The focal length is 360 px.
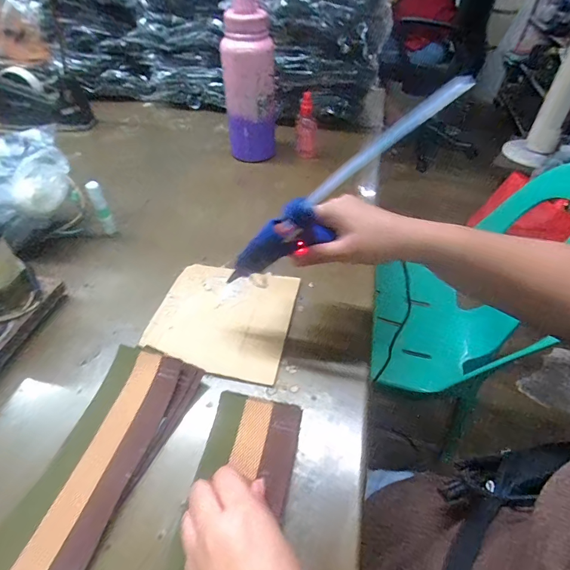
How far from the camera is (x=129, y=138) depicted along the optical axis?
928mm

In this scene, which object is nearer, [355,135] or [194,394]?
[194,394]

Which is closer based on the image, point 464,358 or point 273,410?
point 273,410

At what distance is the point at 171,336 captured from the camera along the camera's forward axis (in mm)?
408

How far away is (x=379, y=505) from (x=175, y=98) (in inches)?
36.93

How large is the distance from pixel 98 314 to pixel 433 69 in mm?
2319

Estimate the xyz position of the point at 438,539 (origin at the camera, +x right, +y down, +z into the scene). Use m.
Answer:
(0.160, 0.265, 0.372)

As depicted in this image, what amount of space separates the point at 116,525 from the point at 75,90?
84.7 cm

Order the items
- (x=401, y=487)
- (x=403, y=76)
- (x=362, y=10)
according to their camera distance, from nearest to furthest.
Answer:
(x=401, y=487)
(x=362, y=10)
(x=403, y=76)

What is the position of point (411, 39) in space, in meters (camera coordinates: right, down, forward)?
(0.649, -1.257, 1.829)

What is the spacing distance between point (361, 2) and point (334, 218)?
1.803 ft

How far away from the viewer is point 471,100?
2389mm

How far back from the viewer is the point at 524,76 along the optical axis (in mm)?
2110

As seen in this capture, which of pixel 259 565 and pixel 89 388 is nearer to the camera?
pixel 259 565

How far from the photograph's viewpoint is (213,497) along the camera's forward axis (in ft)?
0.79

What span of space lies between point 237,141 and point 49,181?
344 mm

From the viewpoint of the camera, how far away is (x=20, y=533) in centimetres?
32.0

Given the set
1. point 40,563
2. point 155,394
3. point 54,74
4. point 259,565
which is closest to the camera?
point 259,565

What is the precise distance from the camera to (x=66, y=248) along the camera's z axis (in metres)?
0.53

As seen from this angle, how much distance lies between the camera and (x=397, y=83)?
2129 mm

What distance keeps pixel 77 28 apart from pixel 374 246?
0.93m

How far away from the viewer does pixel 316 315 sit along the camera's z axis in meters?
0.44

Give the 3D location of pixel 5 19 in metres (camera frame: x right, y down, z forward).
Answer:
(-0.673, -0.639, 0.860)
